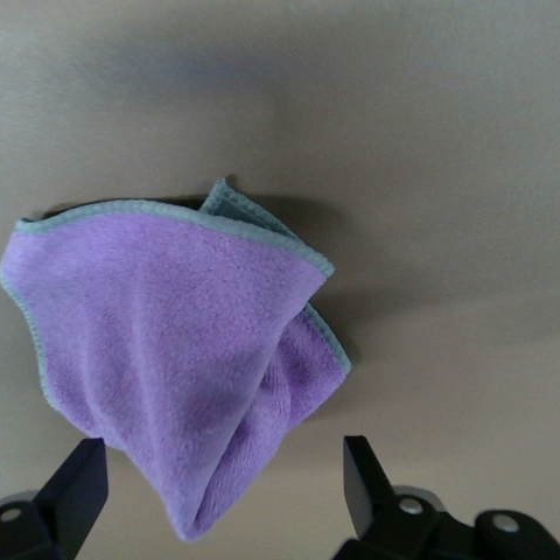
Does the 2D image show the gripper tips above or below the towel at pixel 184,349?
below
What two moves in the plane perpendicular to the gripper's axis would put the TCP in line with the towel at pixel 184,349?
0.018 meters left, then 0.030 meters up
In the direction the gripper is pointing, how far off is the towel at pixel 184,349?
0.024 meters
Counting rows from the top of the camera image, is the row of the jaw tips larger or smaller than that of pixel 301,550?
smaller
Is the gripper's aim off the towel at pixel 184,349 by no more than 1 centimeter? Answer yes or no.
no
